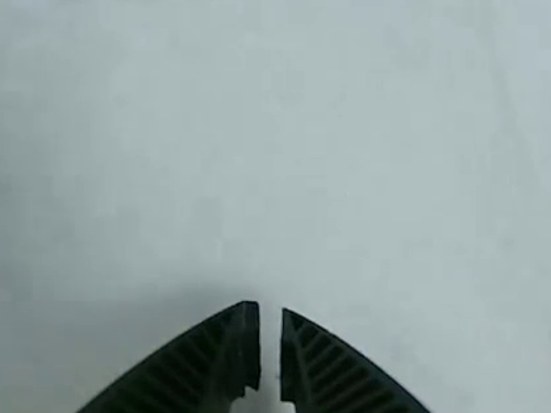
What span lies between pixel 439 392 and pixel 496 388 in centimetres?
1.2

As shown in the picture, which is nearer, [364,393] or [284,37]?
[364,393]

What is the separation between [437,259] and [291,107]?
0.166 ft

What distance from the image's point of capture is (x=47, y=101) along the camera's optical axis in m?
0.151

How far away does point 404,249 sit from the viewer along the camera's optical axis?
13.7 cm

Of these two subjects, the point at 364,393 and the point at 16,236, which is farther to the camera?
the point at 16,236

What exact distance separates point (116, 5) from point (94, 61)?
0.050ft

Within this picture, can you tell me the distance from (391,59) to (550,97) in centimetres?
3.8

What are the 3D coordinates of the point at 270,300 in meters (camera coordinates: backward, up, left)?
(-0.137, -0.022, 0.001)

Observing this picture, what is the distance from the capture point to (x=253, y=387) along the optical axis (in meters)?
0.127

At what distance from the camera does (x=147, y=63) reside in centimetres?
15.1

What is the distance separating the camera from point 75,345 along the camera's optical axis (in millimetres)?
139

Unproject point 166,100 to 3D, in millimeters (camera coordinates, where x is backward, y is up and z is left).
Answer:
(-148, 26, 27)

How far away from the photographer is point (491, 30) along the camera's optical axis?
0.469 feet

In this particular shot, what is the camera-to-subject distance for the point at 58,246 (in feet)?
0.472

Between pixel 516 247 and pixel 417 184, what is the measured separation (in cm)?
2.7

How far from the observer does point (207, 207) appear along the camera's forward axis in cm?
14.2

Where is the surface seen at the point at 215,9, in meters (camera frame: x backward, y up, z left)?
(-0.152, 0.049, 0.015)

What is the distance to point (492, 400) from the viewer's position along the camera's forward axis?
12.9 centimetres

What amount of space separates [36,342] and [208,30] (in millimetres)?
86
